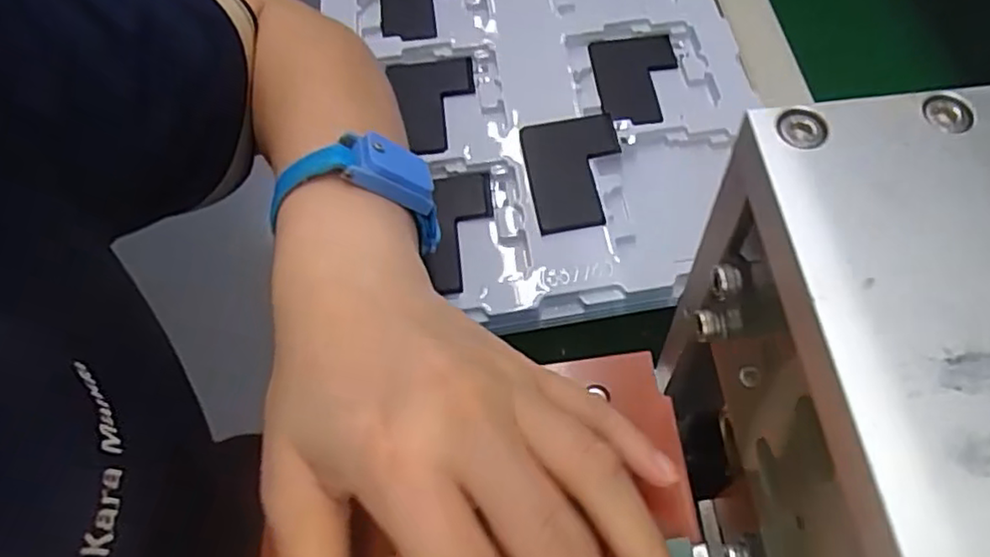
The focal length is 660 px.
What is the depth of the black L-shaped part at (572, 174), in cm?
39.2
